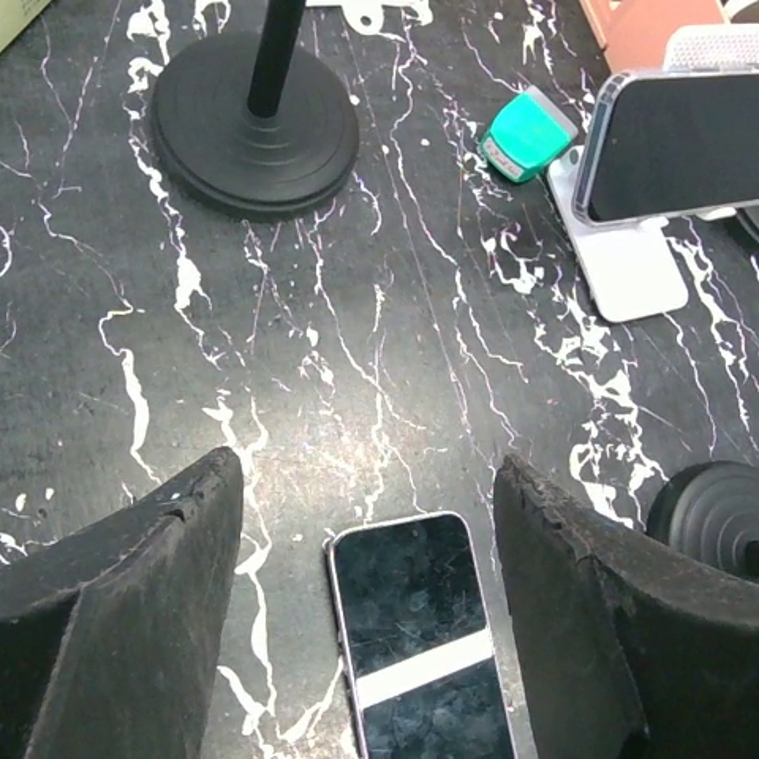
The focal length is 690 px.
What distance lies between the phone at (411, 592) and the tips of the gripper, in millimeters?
192
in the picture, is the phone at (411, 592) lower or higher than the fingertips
lower
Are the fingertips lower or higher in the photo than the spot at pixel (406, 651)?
higher
